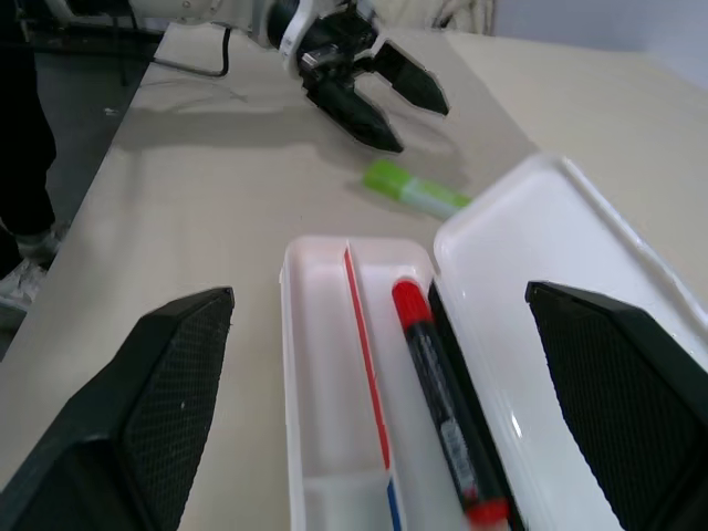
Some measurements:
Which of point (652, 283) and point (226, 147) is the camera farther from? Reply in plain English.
Point (226, 147) is more distant.
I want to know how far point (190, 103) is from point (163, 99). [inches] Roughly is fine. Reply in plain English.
Roughly 1 in.
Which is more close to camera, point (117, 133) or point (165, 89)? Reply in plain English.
Point (117, 133) is the nearer one.
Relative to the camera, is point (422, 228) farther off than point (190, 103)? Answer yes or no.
No
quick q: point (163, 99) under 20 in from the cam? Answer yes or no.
Yes
